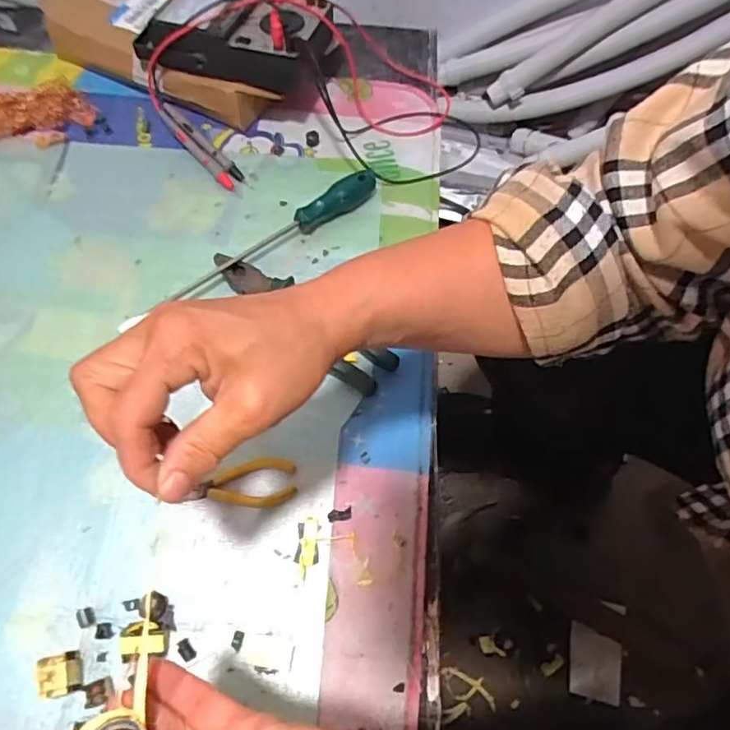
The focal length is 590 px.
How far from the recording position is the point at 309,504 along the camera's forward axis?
0.464m

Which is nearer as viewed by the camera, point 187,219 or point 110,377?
point 110,377

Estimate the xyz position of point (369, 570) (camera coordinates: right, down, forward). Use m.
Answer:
(0.002, 0.154, 0.444)

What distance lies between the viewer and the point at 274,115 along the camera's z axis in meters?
0.658

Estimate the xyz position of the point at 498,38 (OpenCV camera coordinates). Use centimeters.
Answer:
(18.2, -45.0, 81.9)

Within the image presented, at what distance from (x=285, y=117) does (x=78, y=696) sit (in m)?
0.589

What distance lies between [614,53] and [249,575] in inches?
30.65

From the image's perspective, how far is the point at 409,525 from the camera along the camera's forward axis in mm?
462

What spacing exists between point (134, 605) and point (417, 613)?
0.210m

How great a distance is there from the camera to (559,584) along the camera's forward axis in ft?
2.385

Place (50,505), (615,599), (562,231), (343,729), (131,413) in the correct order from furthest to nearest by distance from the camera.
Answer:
(615,599), (50,505), (343,729), (562,231), (131,413)

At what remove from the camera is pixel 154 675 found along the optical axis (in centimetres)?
25.7

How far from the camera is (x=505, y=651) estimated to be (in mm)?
695

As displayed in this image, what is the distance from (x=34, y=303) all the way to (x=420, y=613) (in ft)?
1.441

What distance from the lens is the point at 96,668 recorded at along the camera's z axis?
1.335ft

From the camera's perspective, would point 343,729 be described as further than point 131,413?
Yes

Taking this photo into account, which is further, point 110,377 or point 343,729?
point 343,729

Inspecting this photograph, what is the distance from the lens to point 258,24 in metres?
0.580

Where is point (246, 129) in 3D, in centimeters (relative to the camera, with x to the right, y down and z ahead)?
(-13.2, -26.0, 63.8)

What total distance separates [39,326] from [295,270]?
0.808ft

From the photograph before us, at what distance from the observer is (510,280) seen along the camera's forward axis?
30.6 cm

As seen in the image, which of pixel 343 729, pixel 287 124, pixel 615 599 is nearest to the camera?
pixel 343 729

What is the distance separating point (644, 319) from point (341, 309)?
17.4cm
